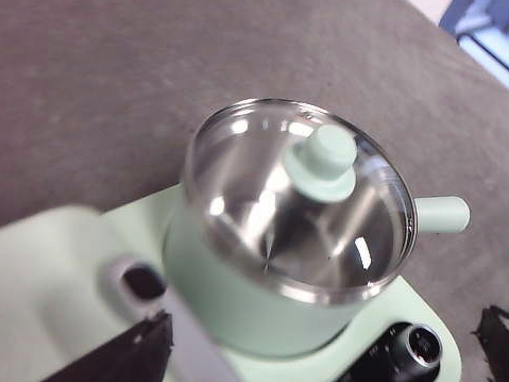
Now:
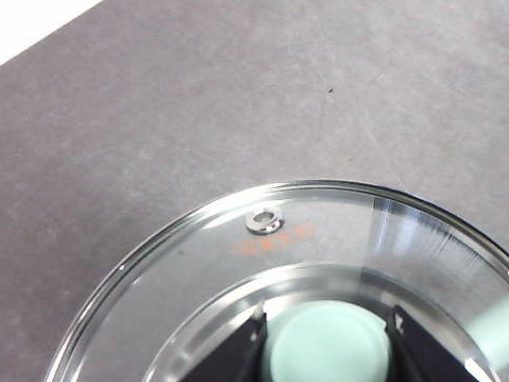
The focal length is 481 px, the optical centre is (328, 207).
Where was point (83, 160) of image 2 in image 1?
[137, 46]
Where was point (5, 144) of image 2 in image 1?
[80, 11]
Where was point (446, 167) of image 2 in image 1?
[393, 161]
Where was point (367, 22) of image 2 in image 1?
[366, 57]
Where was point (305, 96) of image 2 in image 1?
[310, 79]
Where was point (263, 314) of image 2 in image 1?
moved
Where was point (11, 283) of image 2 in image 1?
[60, 95]
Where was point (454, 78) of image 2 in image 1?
[414, 114]
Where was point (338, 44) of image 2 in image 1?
[342, 60]
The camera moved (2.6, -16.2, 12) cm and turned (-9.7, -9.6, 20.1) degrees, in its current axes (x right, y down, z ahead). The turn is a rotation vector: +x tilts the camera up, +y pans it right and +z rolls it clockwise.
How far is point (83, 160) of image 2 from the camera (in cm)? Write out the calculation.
In image 1: (137, 46)
Lens distortion: small
With the camera's turn undone = (137, 46) rotated by (9.7, 9.6, -20.1) degrees = (159, 28)
Parallax in y = 28 - 160 = -132 px
Pixels from centre = 28 - 207 = -179 px
Depth = (focal length * move down - pixels from centre * move ahead) / parallax = (481 * (-16.2) - (-179) * 12) / (-132) = (-7792.2 - (-2148)) / (-132) = -5644.2 / (-132) = 42.8 cm
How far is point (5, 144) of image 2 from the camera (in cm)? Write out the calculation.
In image 1: (80, 11)
Lens distortion: small
With the camera's turn undone = (80, 11) rotated by (9.7, 9.6, -20.1) degrees = (97, 17)
Parallax in y = 17 - 144 = -127 px
Pixels from centre = 17 - 207 = -190 px
Depth = (focal length * move down - pixels from centre * move ahead) / parallax = (481 * (-16.2) - (-190) * 12) / (-127) = (-7792.2 - (-2280)) / (-127) = -5512.2 / (-127) = 43.4 cm
